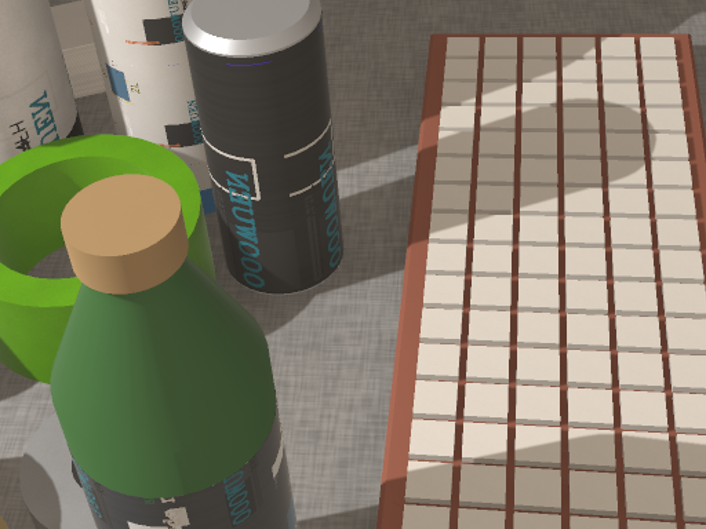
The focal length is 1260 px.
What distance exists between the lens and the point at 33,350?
0.506 m

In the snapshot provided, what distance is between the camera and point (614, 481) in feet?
1.479

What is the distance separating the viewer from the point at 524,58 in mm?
634

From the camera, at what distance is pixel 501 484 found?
17.82 inches

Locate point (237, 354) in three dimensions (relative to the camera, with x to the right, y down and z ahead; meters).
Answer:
(-0.030, 0.024, 0.333)

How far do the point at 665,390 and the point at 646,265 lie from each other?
0.064 metres

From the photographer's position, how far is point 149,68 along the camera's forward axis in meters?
0.529

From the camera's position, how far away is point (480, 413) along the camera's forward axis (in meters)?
0.475

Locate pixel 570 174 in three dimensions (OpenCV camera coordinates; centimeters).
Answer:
(9.6, -4.0, 56.8)

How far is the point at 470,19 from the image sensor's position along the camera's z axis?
68.8 cm

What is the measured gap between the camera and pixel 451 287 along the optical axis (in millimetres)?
523

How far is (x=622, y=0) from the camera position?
691 mm

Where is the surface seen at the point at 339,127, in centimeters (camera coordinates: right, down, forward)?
(-0.7, -6.8, 62.9)
